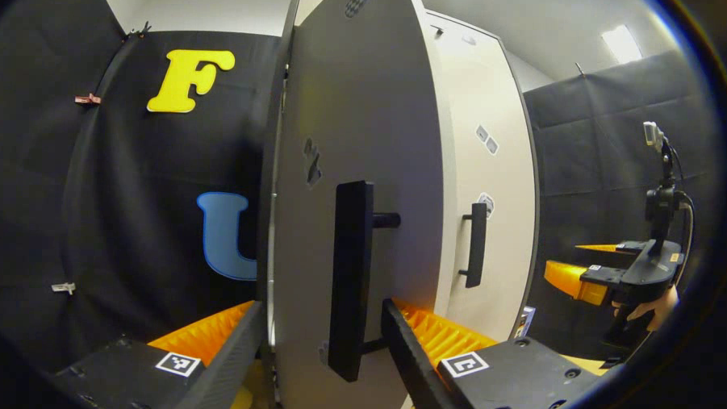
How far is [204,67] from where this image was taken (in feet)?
2.330

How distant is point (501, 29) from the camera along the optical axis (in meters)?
1.512

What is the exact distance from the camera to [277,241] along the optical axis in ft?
1.185

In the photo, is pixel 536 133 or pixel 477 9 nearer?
pixel 536 133

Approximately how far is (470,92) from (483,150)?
0.450ft

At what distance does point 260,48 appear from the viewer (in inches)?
32.03

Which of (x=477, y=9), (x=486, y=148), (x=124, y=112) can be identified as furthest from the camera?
(x=477, y=9)

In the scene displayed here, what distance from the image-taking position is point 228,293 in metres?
0.761

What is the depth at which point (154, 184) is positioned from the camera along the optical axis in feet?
2.084

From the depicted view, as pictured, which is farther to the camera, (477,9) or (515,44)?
(515,44)

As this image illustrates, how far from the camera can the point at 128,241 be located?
1.892 feet

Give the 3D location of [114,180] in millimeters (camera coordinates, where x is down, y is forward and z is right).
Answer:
(-67, 541, -798)

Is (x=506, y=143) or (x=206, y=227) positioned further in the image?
(x=206, y=227)

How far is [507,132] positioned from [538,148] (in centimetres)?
92.0

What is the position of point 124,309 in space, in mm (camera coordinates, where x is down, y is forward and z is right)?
(457, 535, -798)

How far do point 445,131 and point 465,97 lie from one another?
36.5cm

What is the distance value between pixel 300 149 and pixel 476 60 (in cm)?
47.2

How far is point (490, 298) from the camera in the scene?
417 millimetres

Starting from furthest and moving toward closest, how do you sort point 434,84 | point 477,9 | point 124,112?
1. point 477,9
2. point 124,112
3. point 434,84

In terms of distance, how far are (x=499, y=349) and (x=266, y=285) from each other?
14.29 inches

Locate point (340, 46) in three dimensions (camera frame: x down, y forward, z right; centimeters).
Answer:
(-20.5, 24.5, -1.9)

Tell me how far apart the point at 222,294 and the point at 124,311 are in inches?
16.01

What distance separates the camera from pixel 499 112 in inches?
17.83
